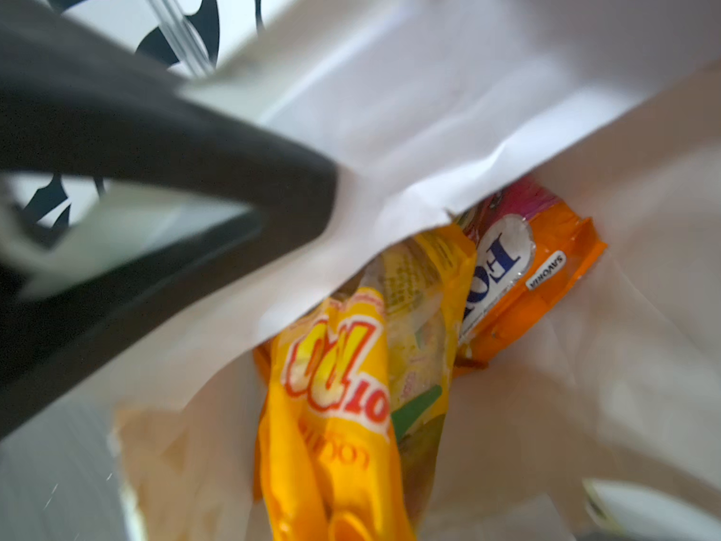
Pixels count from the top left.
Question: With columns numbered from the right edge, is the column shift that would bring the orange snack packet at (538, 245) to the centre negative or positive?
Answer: Positive.

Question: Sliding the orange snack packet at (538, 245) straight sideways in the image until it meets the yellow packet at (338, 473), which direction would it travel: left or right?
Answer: Left.

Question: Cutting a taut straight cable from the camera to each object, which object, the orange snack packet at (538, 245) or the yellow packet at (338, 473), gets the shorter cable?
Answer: The yellow packet.

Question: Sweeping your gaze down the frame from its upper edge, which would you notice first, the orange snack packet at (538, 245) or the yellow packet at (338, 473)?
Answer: The orange snack packet.

